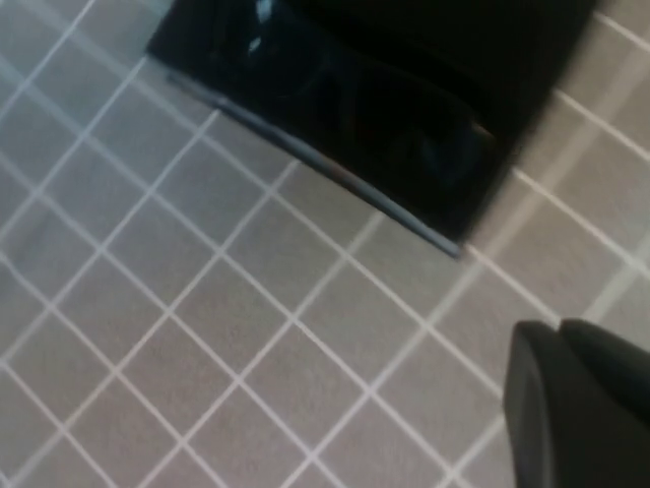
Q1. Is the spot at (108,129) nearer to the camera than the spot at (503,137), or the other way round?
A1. The spot at (503,137), it seems.

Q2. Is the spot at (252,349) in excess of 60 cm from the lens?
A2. no

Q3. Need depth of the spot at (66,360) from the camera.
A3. Estimated at 30.9 cm.

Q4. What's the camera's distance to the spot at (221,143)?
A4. I'd estimate 30.7 cm.

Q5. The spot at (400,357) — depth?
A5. 28.1 cm from the camera.

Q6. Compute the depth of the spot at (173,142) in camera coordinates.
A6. Roughly 31.2 cm from the viewpoint.

